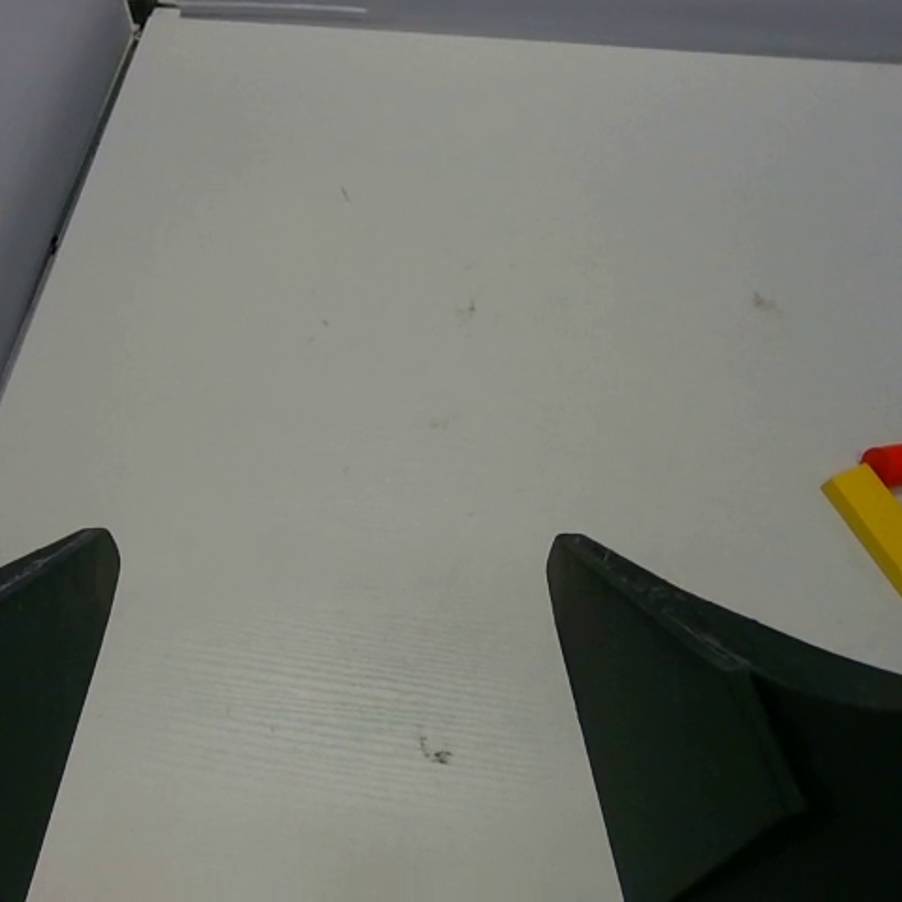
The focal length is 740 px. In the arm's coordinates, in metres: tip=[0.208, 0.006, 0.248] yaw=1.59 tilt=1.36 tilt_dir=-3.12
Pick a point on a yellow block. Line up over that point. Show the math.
Yellow block: at (889, 532)
Going straight down, the gripper lands at: (356, 720)
Offset right in the picture ≈ 0.288 m
Offset up in the picture ≈ 0.092 m
Picture right, in the arm's axes = (cos(yaw), sin(yaw)) = (cos(1.59), sin(1.59)) = (-0.019, 1.000)
Picture up, in the arm's axes = (-sin(yaw), cos(yaw)) = (-1.000, -0.019)
Move = offset right · picture right + offset up · picture up = 0.288 · (-0.019, 1.000) + 0.092 · (-1.000, -0.019) = (-0.097, 0.286) m
Goal = tip + move = (0.208, 0.006) + (-0.097, 0.286) = (0.111, 0.292) m
Distance to move = √((-0.097)² + 0.286²) = 0.302 m
Already lined up (within 0.02 m)? 0.302 ≥ 0.02, so no
